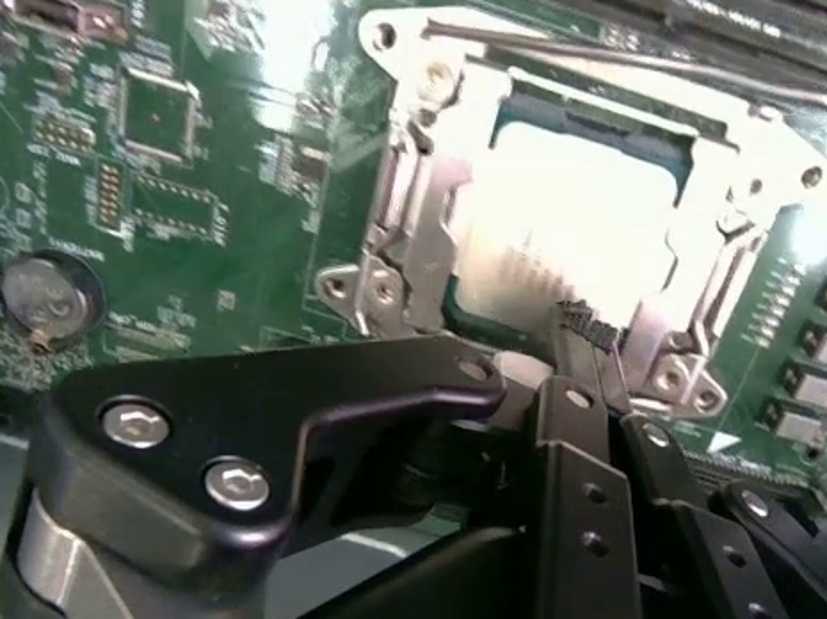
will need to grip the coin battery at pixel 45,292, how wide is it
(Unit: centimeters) 2.4 cm
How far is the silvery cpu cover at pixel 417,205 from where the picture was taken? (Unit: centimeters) 15.2 cm
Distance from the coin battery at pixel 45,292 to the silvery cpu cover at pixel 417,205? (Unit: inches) 3.6 in
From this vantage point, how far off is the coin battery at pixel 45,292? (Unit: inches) 6.5 in
